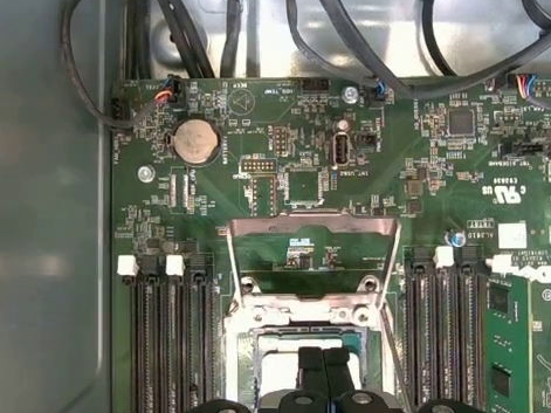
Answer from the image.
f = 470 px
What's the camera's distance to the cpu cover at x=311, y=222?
~207 millimeters
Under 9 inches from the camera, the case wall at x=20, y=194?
Yes
